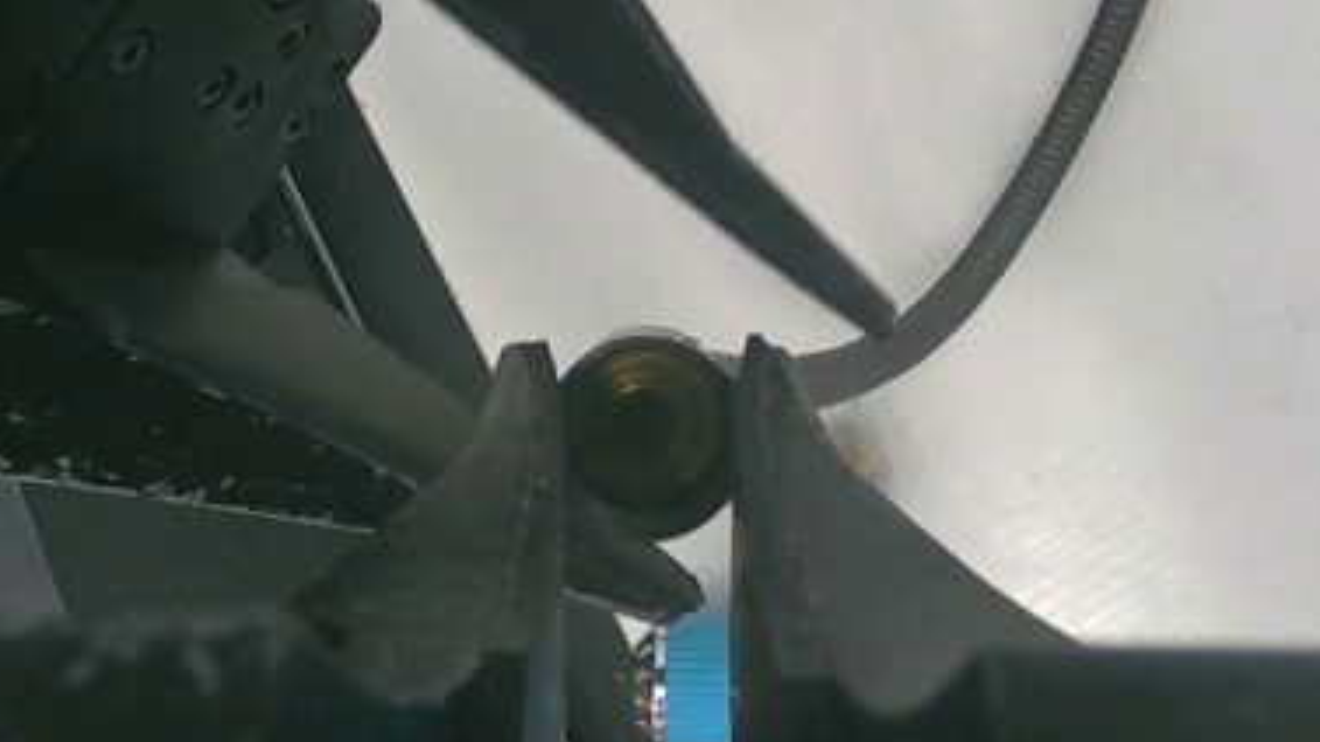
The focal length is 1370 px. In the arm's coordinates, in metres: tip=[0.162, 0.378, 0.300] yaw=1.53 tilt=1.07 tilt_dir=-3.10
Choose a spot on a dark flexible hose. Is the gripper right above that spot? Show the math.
Dark flexible hose: pixel (866, 365)
Spot straight below the gripper: (660, 370)
Error right in the image ≈ 0.015 m
Error up in the image ≈ 0.019 m
Image right, in the arm's axes = (cos(yaw), sin(yaw)) = (cos(1.53), sin(1.53)) = (0.041, 0.999)
Image up, in the arm's axes = (-sin(yaw), cos(yaw)) = (-0.999, 0.041)
Move = error right × image right + error up × image up = 0.015 × (0.041, 0.999) + 0.019 × (-0.999, 0.041) = (-0.018, 0.016) m
Target = tip + move = (0.162, 0.378) + (-0.018, 0.016) = (0.144, 0.394) m
Distance to move = √((-0.018)² + 0.016²) = 0.024 m
Lined up (within 0.02 m)? 0.024 ≥ 0.02, so no
